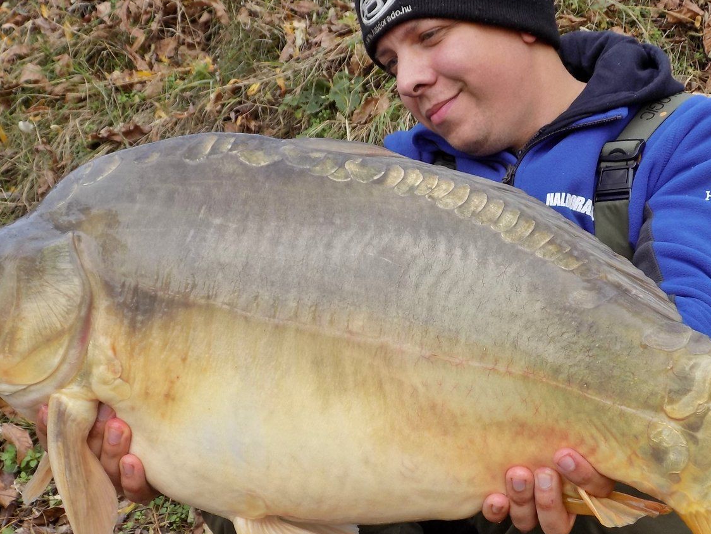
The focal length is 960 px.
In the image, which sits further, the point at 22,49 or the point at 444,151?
the point at 22,49

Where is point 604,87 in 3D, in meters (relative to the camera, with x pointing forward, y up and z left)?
(2.05, 0.39, -0.54)

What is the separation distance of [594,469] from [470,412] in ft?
0.63

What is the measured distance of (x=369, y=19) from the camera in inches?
86.2

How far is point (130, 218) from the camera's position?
154cm

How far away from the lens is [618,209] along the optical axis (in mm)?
1910

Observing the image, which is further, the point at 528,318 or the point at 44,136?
the point at 44,136

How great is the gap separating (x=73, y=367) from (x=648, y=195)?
1128mm

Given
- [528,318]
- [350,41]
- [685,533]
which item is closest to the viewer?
[528,318]

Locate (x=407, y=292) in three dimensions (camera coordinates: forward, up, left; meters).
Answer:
(1.39, -0.04, -0.08)

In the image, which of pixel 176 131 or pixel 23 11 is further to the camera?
pixel 23 11

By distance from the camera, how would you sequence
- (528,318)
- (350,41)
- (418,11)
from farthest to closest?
(350,41) > (418,11) > (528,318)

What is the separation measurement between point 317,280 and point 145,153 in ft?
1.25

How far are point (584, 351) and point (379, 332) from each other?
11.6 inches

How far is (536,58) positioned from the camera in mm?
2184

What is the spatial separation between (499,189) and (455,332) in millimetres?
237

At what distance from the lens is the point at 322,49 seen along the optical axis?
12.9 feet

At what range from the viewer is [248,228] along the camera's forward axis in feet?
4.87

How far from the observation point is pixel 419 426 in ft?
4.55

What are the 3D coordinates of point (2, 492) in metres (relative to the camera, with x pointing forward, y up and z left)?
(3.14, -0.72, 1.13)

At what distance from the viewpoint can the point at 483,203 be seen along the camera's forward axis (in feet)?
4.64

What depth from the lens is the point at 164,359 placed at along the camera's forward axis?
1494mm

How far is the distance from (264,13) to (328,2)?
29 cm
